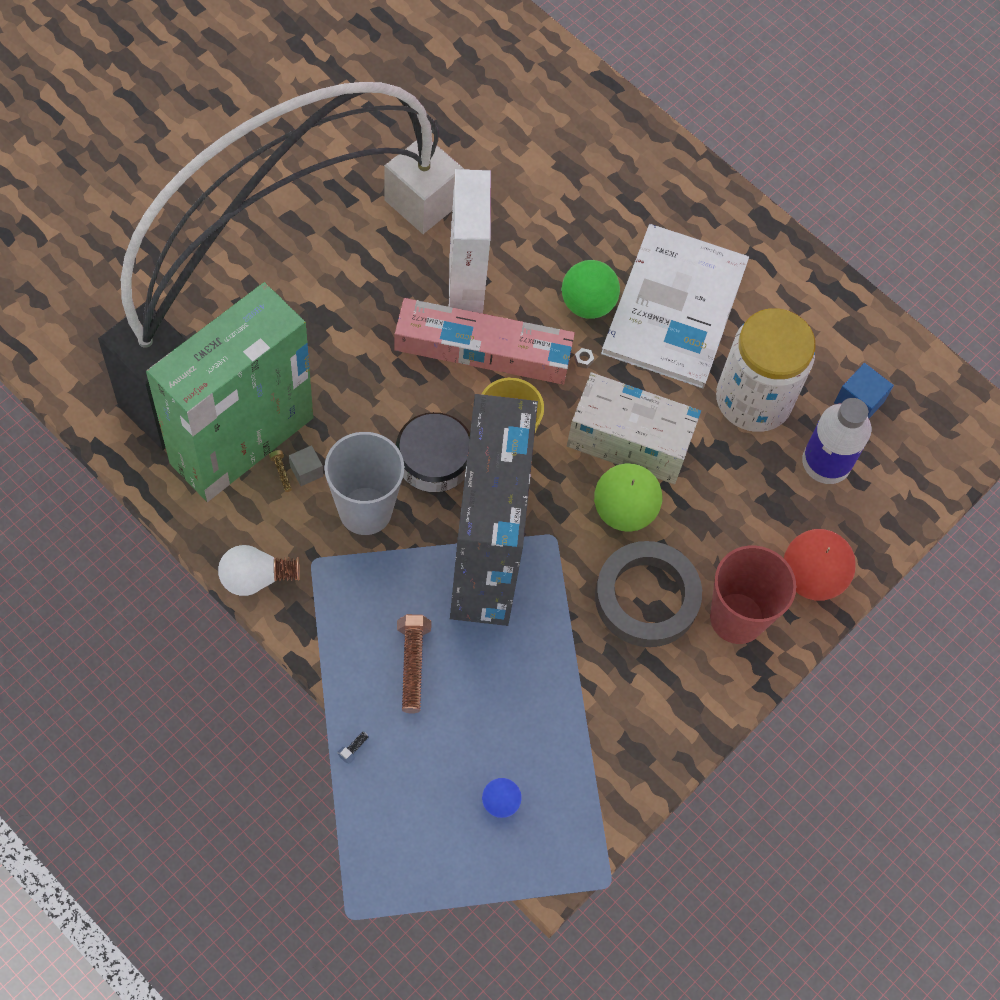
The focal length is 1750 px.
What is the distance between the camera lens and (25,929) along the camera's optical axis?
249.0 cm

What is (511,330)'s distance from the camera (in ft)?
6.47

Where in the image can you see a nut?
[586, 354]

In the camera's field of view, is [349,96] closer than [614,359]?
Yes

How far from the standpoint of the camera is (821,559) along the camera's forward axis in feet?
6.05

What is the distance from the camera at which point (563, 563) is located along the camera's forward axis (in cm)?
190.1

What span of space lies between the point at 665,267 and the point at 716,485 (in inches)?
10.92

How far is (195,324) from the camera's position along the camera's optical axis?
1994 millimetres

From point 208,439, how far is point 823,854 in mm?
1271

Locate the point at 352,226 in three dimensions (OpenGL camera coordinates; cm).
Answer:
(-17.4, 32.2, -206.1)

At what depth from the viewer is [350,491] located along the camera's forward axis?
1913 millimetres

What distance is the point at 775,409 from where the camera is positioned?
75.88 inches

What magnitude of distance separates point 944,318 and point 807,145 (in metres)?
0.41

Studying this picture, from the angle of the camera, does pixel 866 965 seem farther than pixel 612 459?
Yes

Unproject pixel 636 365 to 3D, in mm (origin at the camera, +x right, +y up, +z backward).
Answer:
(156, 154, -2006)

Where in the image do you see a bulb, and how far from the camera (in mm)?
[253,570], 1824 mm

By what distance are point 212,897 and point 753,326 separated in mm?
1209

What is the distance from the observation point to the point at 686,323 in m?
2.02

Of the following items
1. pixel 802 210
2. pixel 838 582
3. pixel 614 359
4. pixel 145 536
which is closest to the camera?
pixel 838 582
